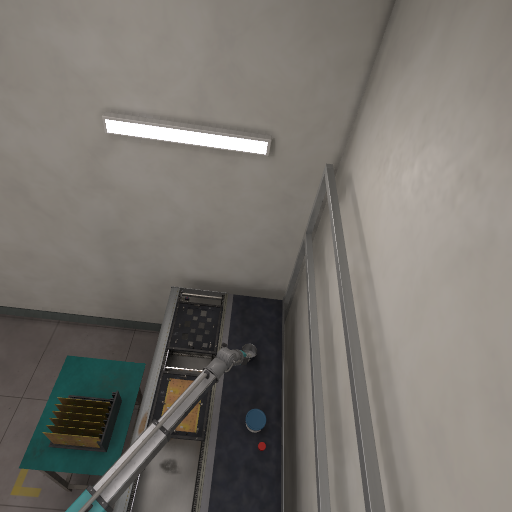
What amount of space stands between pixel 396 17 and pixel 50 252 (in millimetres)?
2103

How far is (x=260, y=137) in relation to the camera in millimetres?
1537

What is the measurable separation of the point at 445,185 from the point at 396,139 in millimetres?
338

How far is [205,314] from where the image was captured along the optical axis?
7.302 ft

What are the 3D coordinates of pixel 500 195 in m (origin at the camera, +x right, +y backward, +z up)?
(0.394, -0.594, 0.097)

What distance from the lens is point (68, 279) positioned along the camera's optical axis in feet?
7.862

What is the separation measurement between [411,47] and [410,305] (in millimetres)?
714

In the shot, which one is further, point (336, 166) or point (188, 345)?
point (188, 345)

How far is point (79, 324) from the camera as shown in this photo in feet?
9.069

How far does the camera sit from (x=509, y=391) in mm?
526

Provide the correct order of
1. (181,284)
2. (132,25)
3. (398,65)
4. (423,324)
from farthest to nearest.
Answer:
(181,284) → (132,25) → (398,65) → (423,324)

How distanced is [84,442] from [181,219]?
1134 millimetres

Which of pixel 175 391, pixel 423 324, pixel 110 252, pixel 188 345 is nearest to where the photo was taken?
pixel 423 324

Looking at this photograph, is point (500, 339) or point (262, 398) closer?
point (500, 339)

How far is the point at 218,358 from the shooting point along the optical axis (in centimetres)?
157.1

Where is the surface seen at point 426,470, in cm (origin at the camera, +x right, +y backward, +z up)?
(32.5, -70.3, -40.9)

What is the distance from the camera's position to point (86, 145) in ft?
5.406

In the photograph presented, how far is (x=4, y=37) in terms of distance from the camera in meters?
1.334

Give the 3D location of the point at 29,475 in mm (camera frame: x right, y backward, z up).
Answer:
(-1294, -2106, -1254)

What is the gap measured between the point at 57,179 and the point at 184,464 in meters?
1.477

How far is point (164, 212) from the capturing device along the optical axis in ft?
6.298

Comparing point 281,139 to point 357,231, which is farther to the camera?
point 281,139

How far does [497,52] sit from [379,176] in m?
0.507
